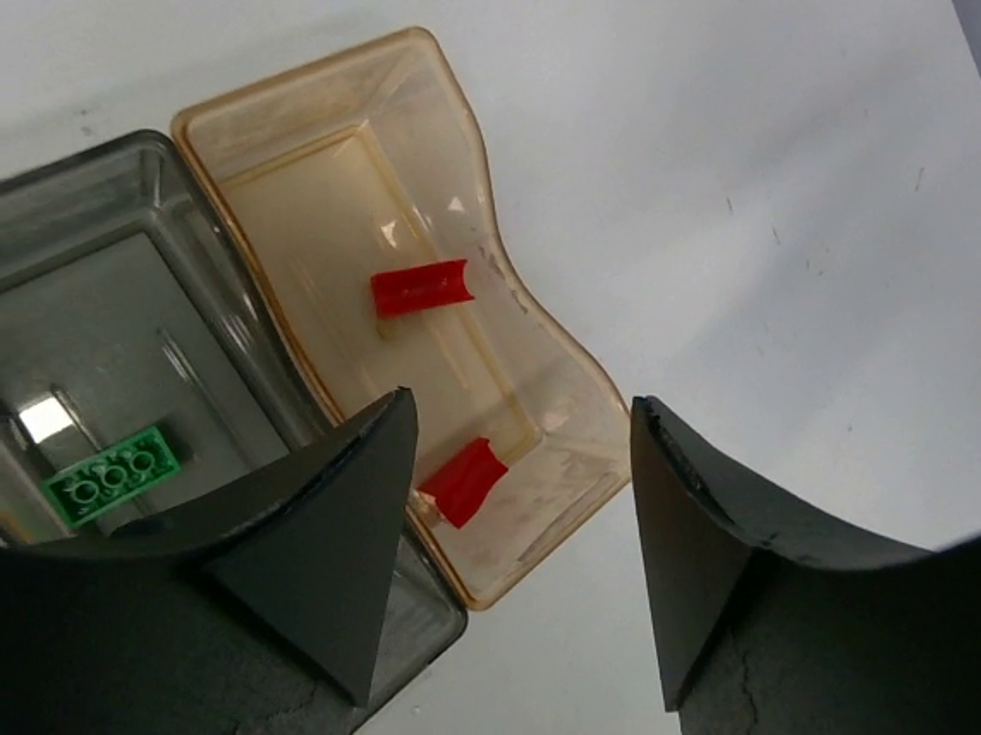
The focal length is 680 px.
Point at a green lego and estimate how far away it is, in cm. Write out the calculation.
Position in the image: (134, 464)
Edge pixels: (100, 453), (124, 501)
Apparent size = √((124 - 100)² + (501 - 453)²) = 54 px
True size ≈ 1.6 cm
Distance = focal length · true size / apparent size = 680 · 1.6 / 54 = 20.1 cm
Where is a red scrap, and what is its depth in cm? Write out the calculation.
Position in the image: (459, 486)
Edge pixels: (450, 461), (484, 499)
Apparent size = √((484 - 450)² + (499 - 461)²) = 51 px
True size ≈ 2.0 cm
Distance = focal length · true size / apparent size = 680 · 2.0 / 51 = 26.7 cm
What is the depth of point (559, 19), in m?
0.30
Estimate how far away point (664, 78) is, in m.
0.33
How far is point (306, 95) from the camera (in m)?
0.20
